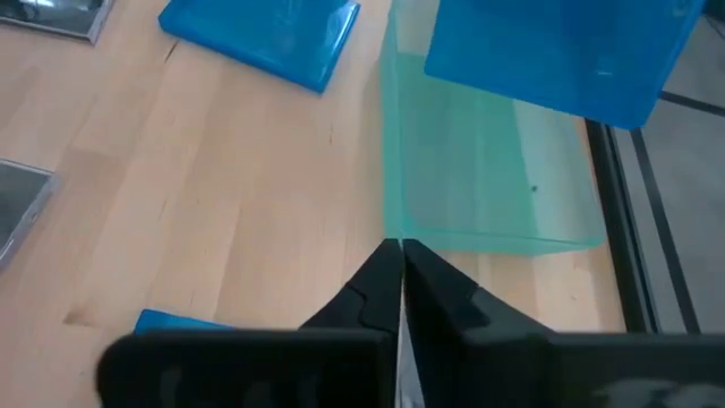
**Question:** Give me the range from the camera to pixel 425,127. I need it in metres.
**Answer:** 0.390 m

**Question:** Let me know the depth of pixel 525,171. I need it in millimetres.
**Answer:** 401 mm

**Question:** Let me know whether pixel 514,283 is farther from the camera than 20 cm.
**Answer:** yep

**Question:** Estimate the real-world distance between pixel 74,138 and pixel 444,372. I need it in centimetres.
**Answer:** 34.6 cm

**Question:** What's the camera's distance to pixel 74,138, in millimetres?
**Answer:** 294 mm

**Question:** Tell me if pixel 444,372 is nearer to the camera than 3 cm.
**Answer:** nope

